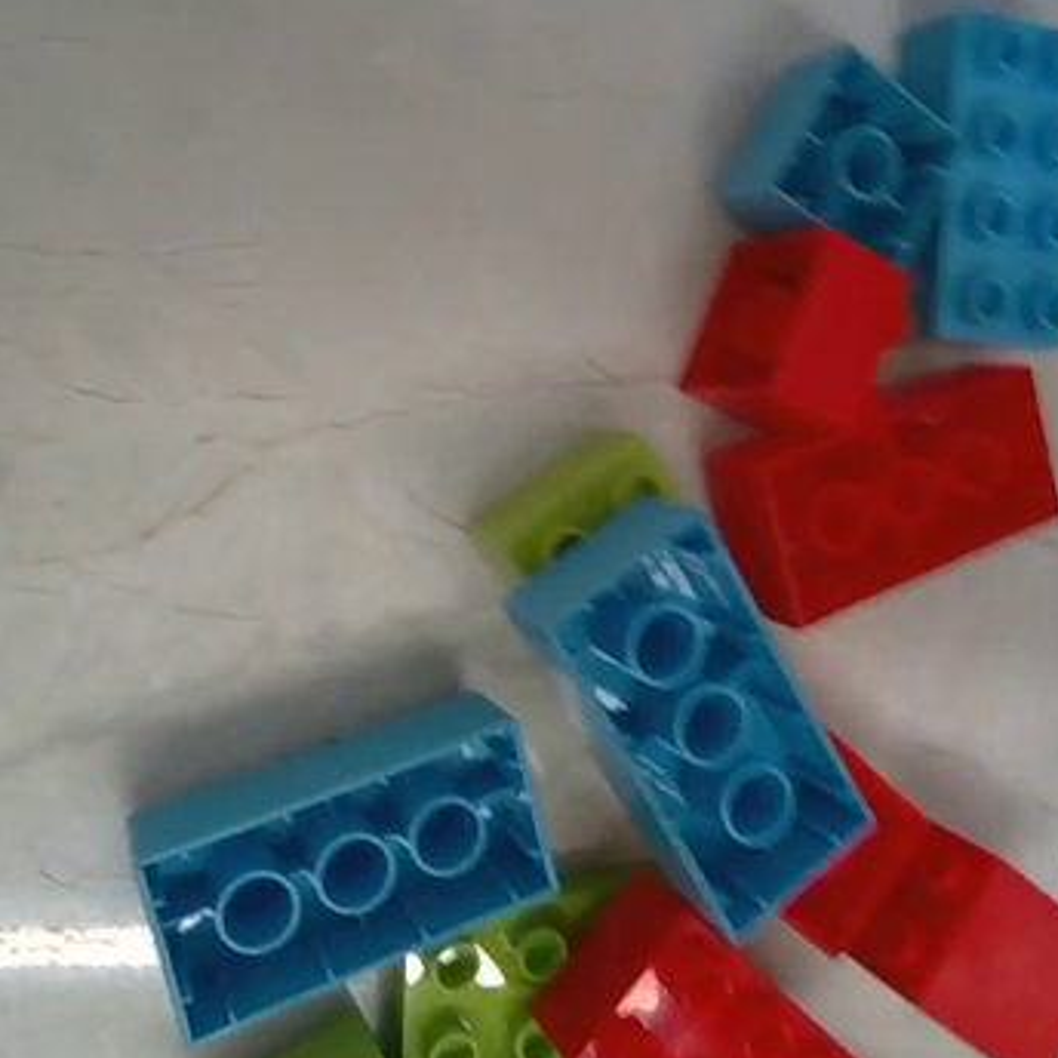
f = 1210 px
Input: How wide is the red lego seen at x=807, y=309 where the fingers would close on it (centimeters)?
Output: Approximately 3.3 centimeters.
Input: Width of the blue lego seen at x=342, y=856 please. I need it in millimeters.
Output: Best guess: 35 millimeters.
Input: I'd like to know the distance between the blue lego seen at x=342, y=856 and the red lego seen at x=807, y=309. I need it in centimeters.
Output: That's roughly 11.9 centimeters.
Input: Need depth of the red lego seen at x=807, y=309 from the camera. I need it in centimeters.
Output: Somewhere near 20.5 centimeters.
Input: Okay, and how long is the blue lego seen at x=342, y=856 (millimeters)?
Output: 62 millimeters end to end.
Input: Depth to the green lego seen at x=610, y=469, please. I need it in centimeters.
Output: Estimated at 20.8 centimeters.
